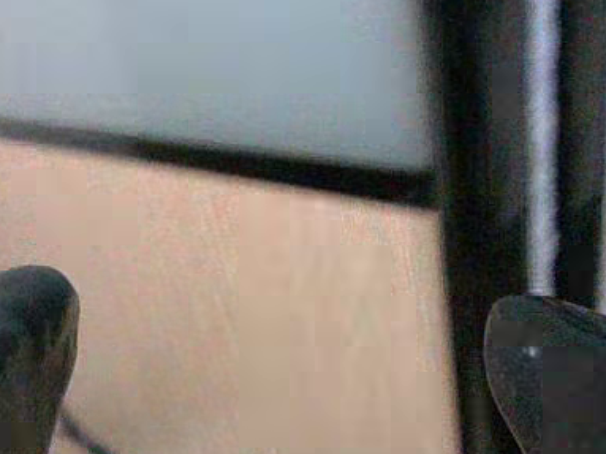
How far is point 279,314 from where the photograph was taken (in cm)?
42.2

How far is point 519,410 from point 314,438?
0.40 m

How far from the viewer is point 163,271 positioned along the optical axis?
48.9 centimetres

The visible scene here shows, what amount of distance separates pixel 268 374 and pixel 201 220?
0.12 meters

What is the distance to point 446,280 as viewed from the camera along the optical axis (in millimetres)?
319

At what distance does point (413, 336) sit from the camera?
35.3cm

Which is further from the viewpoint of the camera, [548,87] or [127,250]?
[127,250]

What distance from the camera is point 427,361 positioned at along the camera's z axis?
1.163ft

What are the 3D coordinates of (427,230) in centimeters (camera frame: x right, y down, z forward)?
(5.9, 0.2, 31.3)

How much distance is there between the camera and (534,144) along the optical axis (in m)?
0.27

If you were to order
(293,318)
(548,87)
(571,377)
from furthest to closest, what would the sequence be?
(293,318) > (548,87) > (571,377)

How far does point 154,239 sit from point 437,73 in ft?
0.89

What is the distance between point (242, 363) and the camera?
1.578 feet

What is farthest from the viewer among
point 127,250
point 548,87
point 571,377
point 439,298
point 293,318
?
point 127,250

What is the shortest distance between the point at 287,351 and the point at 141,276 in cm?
15.1

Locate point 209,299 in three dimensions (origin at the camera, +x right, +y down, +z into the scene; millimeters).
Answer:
(-69, 54, 467)

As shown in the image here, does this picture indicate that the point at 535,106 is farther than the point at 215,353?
No

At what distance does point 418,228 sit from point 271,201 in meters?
0.10

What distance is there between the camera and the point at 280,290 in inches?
16.08

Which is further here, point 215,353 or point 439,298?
point 215,353

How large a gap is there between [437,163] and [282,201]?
0.342 ft

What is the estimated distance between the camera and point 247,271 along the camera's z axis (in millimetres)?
420

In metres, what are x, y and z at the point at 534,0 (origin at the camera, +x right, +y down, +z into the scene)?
(0.083, -0.081, 0.247)
